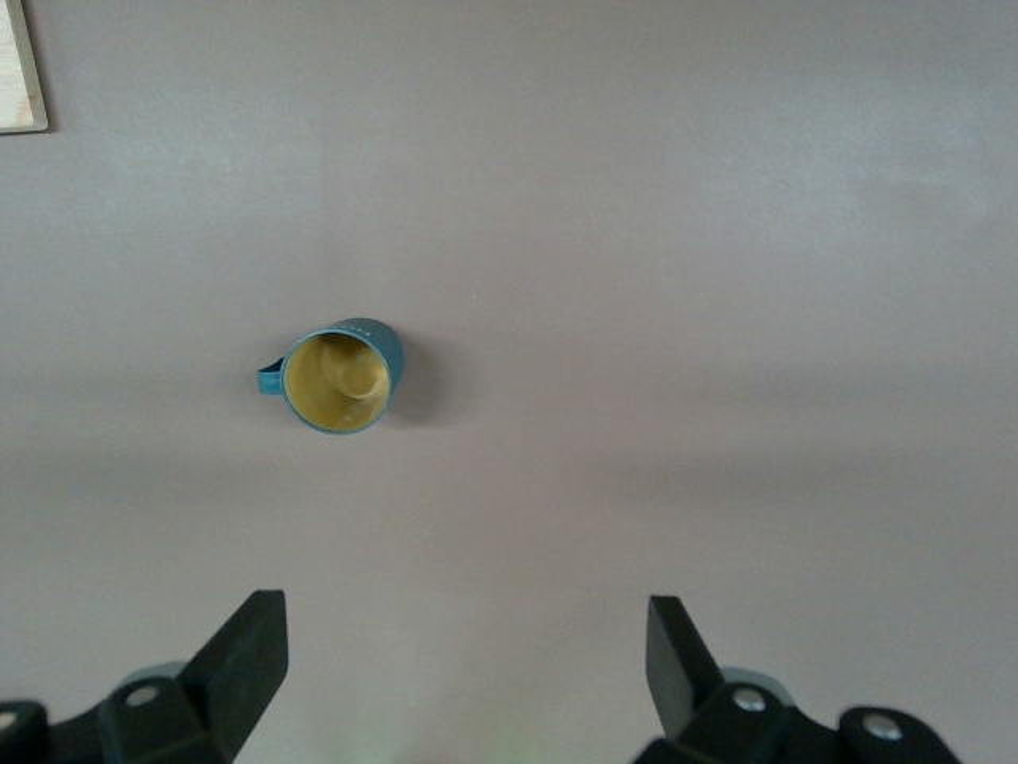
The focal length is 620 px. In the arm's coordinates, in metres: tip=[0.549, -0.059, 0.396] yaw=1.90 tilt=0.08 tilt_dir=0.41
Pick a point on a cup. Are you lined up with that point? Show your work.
Cup: pixel (338, 374)
Going straight down, the gripper lands at: (493, 363)
Gap right in the image ≈ -0.138 m
Gap up in the image ≈ -0.007 m
Image right, in the arm's axes = (cos(yaw), sin(yaw)) = (cos(1.90), sin(1.90)) = (-0.323, 0.946)
Image up, in the arm's axes = (-sin(yaw), cos(yaw)) = (-0.946, -0.323)
Move = gap right × image right + gap up × image up = -0.138 × (-0.323, 0.946) + (-0.007) × (-0.946, -0.323) = (0.051, -0.128) m
Target = tip + move = (0.549, -0.059) + (0.051, -0.128) = (0.600, -0.187) m
Length of the move = √(0.051² + (-0.128)²) = 0.138 m
Lined up (within 0.02 m)? 0.138 ≥ 0.02, so no
